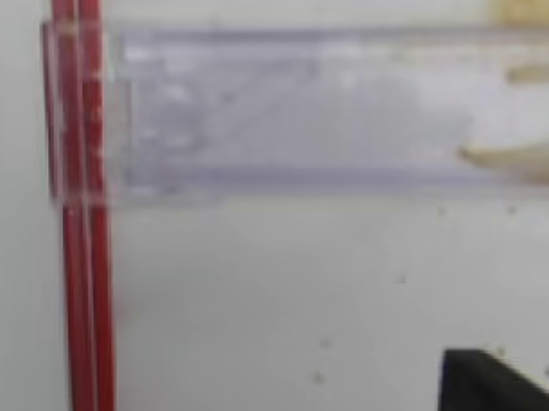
**i need the depth for pixel (203,329)
(Unit: centimetres) Leave out the unit.**
20.5

**So how far away from us is the red strip at (81,257) in this picture? (Unit: centimetres) Leave out the unit.**
20.0

**What's the distance to pixel (472,201) from the camera position? (Unit: centimetres) Leave out the unit.**
19.8

**Need depth of pixel (406,60) from the camera. (Unit: centimetres) Leave out the unit.**
18.9

**In this picture, how far from the camera is pixel (368,137)? (Unit: centimetres) Leave out the unit.**
19.4

**Find the depth of pixel (74,78). (Unit: centimetres) Leave out the unit.**
18.9

**Let me know the depth of pixel (176,69). (Unit: centimetres) Leave out the unit.**
18.9

